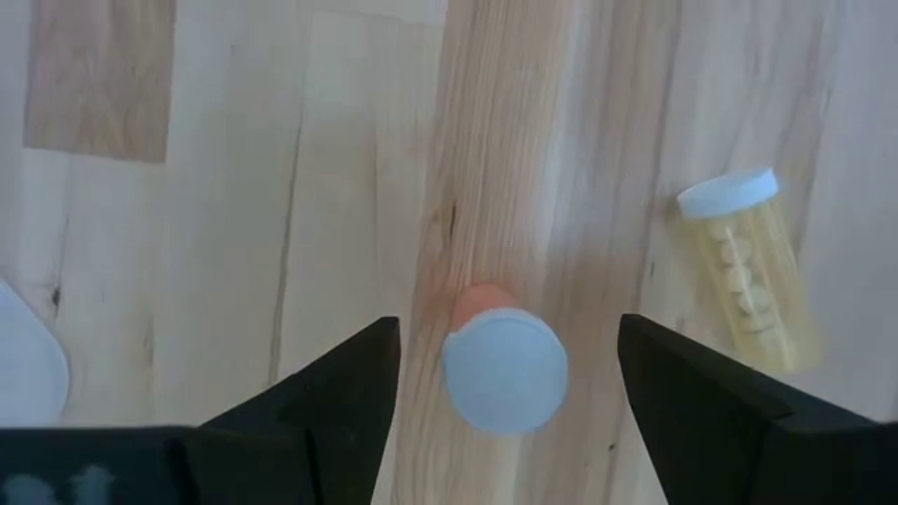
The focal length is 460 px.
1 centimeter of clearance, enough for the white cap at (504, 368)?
no
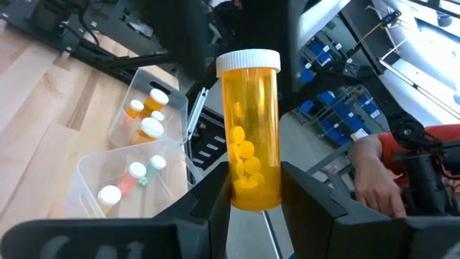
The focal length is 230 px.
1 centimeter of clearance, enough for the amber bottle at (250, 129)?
no
